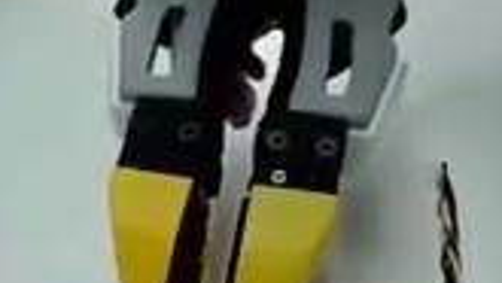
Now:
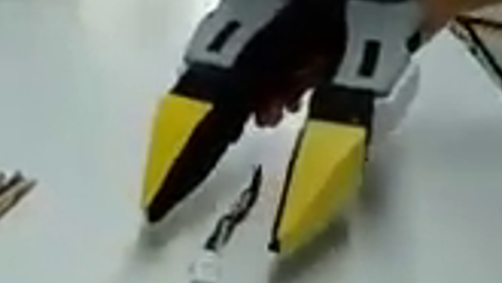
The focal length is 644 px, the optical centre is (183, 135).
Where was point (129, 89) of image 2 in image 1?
hidden
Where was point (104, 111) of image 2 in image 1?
hidden
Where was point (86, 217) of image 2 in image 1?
out of view
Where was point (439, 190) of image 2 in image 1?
out of view
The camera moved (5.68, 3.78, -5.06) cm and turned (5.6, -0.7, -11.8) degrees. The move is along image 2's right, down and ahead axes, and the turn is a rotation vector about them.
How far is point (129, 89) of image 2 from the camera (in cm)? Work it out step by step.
Match in image 1: hidden, so can't triangulate
Depth by eye ~ 38.3 cm
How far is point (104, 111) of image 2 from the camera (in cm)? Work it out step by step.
Match in image 1: hidden, so can't triangulate
Depth by eye ~ 34.5 cm
